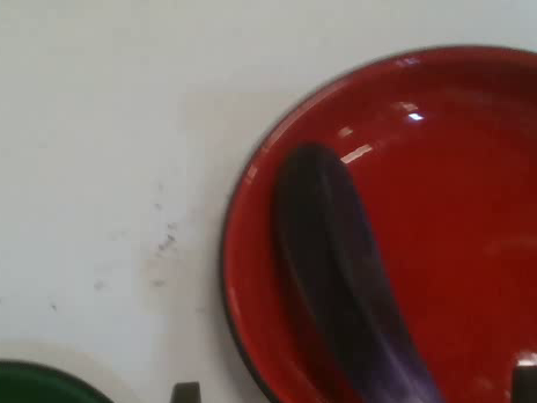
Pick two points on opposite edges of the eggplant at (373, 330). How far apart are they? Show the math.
True span ~ 3.6 cm
Opposite edges: (330, 349), (402, 318)
Span in pixels = sqrt((402 - 330)**2 + (349 - 318)**2) = 78 px
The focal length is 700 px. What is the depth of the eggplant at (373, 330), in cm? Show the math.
Depth = focal length * true span / span in pixels = 700 * 3.6 / 78 = 32.3 cm
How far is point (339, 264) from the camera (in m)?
0.335
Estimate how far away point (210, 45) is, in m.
0.475
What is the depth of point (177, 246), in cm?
41.6
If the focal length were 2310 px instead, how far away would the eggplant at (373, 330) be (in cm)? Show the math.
Depth = focal length * true span / span in pixels = 2310 * 3.6 / 78 = 106.6 cm
